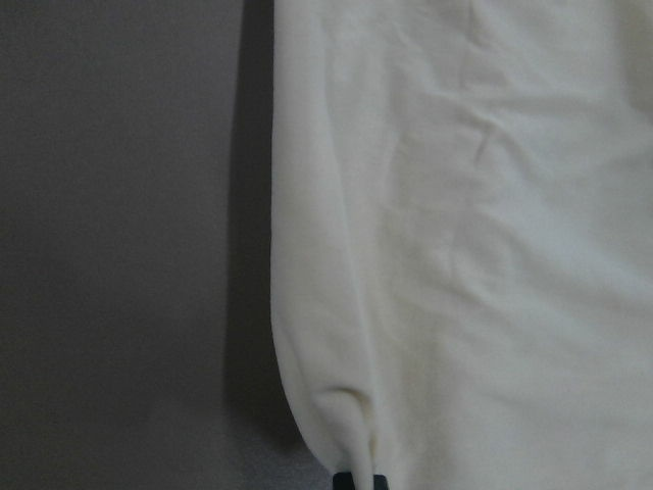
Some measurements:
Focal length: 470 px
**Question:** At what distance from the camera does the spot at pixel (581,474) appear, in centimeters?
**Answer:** Roughly 20.0 cm.

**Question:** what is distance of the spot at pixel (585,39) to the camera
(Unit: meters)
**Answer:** It's roughly 0.204 m from the lens.

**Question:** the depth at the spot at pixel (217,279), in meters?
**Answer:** It's roughly 0.160 m from the lens.

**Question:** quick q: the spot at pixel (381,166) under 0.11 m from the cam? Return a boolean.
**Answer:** False

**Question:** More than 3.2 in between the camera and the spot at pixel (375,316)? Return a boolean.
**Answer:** True

